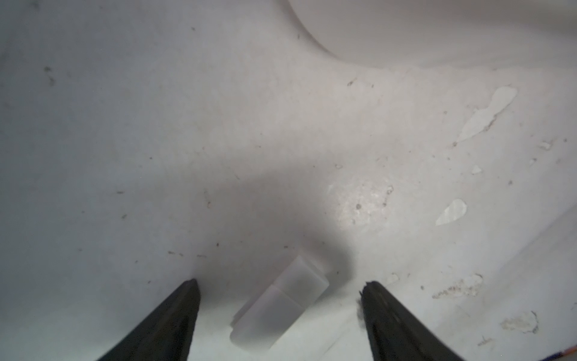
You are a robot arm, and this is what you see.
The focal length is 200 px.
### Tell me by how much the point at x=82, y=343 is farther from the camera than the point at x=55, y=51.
2.3 centimeters

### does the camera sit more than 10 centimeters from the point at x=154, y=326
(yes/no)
no

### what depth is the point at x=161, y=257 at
9.2 centimeters

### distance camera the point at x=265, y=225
9.5 centimeters

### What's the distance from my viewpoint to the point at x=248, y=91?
8.2 centimeters

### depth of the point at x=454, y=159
9.9 centimeters

